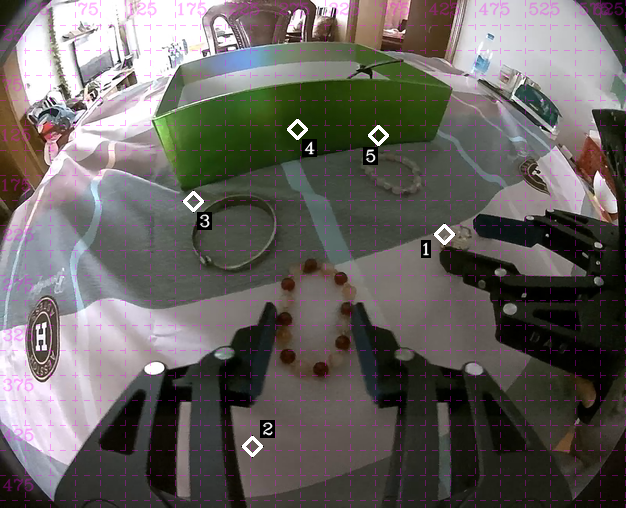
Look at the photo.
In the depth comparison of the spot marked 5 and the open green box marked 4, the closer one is the open green box marked 4.
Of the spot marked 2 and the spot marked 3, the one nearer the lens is the spot marked 2.
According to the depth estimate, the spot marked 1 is 165 mm from the camera.
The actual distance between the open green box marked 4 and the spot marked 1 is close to 140 mm.
